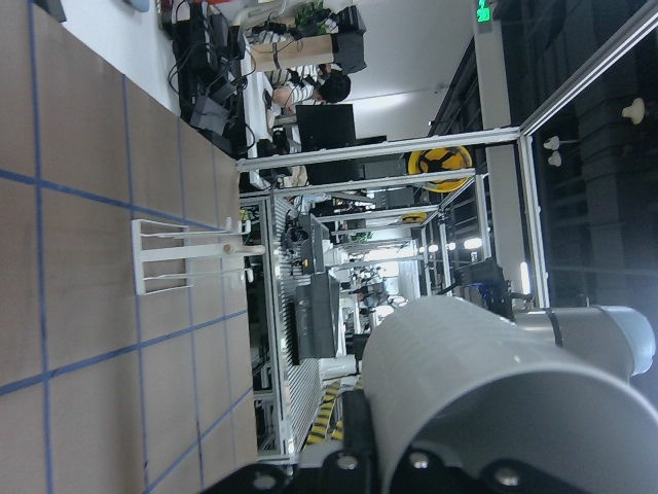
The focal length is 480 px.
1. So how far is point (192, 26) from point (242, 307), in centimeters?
79.4 cm
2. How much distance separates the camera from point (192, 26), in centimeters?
124.5 cm
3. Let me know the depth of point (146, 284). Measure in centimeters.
85.8 cm
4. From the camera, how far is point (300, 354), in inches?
88.6 in
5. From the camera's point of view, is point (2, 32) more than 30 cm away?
Yes
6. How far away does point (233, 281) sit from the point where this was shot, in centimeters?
139.6 cm
